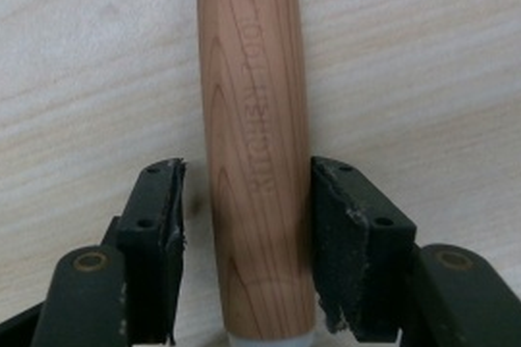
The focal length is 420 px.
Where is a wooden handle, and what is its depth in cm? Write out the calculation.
Pixel: (255, 120)
Edges: (207, 138), (307, 131)
Apparent span = sqrt((307 - 207)^2 + (138 - 131)^2) = 100 px
Real span: about 2.2 cm
Depth = focal length * real span / apparent span = 420 * 2.2 / 100 = 9.2 cm
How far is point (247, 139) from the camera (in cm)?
8.8
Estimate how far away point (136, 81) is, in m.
0.119
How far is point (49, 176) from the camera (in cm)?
12.4
